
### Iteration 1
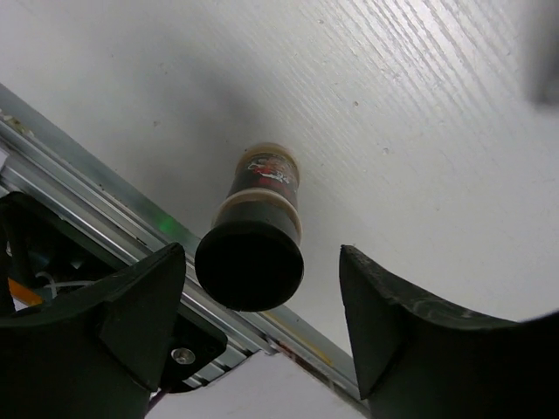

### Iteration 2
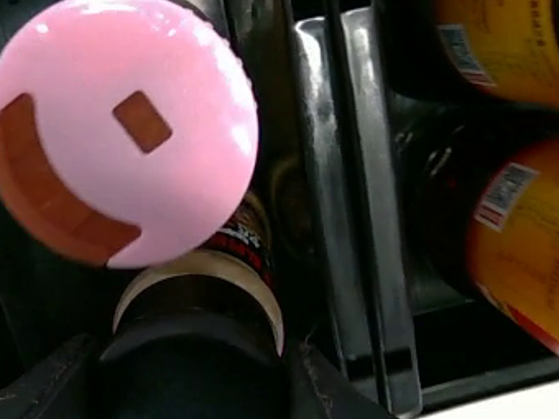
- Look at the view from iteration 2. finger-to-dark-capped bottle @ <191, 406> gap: 2.8 cm
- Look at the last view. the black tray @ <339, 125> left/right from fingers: right: 3.3 cm
